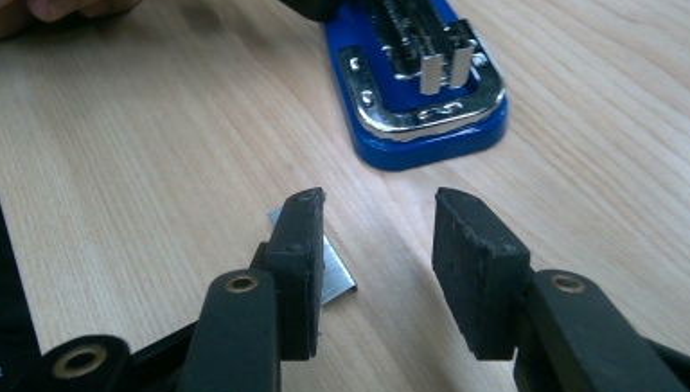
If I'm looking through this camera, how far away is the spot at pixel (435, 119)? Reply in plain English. The estimated depth of the spot at pixel (435, 119) from the camera is 13.3 cm.
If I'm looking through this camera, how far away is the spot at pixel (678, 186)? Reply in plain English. The estimated depth of the spot at pixel (678, 186) from the camera is 12.9 cm.
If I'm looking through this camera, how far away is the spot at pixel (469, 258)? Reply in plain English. The estimated depth of the spot at pixel (469, 258) from the camera is 7.8 cm.
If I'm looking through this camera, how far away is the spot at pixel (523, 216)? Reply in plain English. The estimated depth of the spot at pixel (523, 216) from the camera is 13.0 cm.
